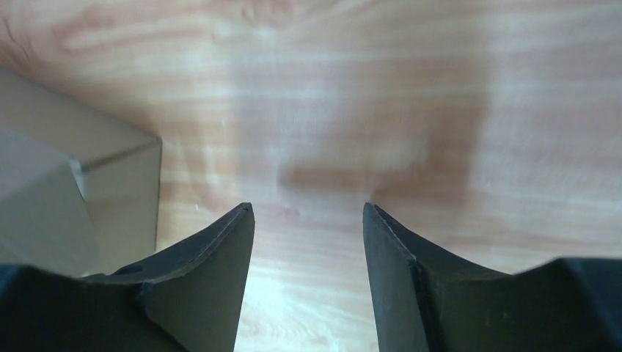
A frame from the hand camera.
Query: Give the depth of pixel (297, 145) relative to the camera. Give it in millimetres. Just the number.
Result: 154
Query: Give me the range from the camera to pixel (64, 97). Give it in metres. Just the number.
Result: 0.196
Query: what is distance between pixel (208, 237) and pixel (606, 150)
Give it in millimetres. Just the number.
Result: 142
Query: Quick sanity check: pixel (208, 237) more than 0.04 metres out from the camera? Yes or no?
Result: yes
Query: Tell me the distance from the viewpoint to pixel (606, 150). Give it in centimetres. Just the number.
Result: 11.2
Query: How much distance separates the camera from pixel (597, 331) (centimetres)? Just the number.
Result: 3.2
